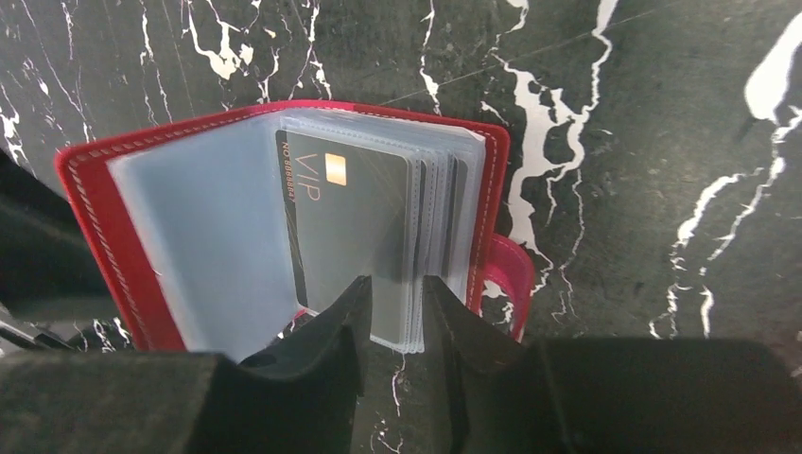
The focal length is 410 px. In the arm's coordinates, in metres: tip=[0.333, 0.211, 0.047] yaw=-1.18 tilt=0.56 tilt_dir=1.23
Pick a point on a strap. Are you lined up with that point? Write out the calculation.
Strap: pixel (508, 265)
Where the gripper would land: (389, 268)
Error right in the image ~ 0.041 m
Error up in the image ~ 0.002 m
Image right, in the arm's axes = (cos(yaw), sin(yaw)) = (cos(-1.18), sin(-1.18)) = (0.381, -0.925)
Image up, in the arm's axes = (-sin(yaw), cos(yaw)) = (0.925, 0.381)
Move = error right * image right + error up * image up = 0.041 * (0.381, -0.925) + 0.002 * (0.925, 0.381) = (0.017, -0.037) m
Goal = tip + move = (0.333, 0.211) + (0.017, -0.037) = (0.350, 0.174) m
Length of the move = sqrt(0.017**2 + (-0.037)**2) = 0.041 m
Lined up (within 0.02 m)? 0.041 >= 0.02, so no
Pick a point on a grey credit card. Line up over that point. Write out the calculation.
Grey credit card: pixel (343, 180)
Where the gripper would land: (389, 268)
Error right in the image ~ -0.018 m
Error up in the image ~ 0.033 m
Image right, in the arm's axes = (cos(yaw), sin(yaw)) = (cos(-1.18), sin(-1.18)) = (0.381, -0.925)
Image up, in the arm's axes = (-sin(yaw), cos(yaw)) = (0.925, 0.381)
Move = error right * image right + error up * image up = -0.018 * (0.381, -0.925) + 0.033 * (0.925, 0.381) = (0.024, 0.029) m
Goal = tip + move = (0.333, 0.211) + (0.024, 0.029) = (0.357, 0.240) m
Length of the move = sqrt(0.024**2 + 0.029**2) = 0.038 m
Lined up before moving (within 0.02 m)? 0.038 >= 0.02, so no
